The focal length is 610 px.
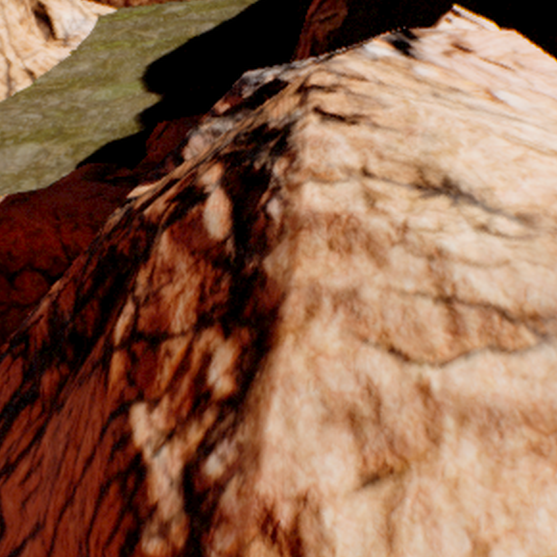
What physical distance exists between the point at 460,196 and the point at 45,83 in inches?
650

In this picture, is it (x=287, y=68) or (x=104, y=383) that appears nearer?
(x=104, y=383)

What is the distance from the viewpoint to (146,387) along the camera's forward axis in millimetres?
2344

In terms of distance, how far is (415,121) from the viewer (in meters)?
2.55

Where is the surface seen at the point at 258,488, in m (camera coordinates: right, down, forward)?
(-0.07, 0.58, 1.84)

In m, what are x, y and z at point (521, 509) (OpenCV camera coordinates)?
(0.62, 0.58, 1.74)

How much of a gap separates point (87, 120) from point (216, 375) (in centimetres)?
1346

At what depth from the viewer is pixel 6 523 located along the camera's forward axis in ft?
12.1

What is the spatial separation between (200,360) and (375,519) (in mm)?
782

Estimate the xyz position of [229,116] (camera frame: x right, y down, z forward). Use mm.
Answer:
(-367, -1192, 4314)

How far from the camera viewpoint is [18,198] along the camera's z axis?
9.38 m

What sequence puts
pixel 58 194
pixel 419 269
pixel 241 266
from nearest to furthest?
pixel 419 269
pixel 241 266
pixel 58 194

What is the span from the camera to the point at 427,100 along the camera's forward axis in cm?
269

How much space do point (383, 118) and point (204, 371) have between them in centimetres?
128

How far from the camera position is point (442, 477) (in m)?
1.80

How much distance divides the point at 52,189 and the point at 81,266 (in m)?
6.71

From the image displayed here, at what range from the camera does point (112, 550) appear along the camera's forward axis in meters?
2.05

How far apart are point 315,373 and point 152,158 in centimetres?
1005

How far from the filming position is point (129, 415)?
2.32 metres

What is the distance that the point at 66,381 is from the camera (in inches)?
135

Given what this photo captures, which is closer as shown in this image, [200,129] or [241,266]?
[241,266]

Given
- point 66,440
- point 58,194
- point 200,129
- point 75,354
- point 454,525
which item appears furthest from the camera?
point 58,194

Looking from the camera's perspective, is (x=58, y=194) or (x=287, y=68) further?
(x=58, y=194)
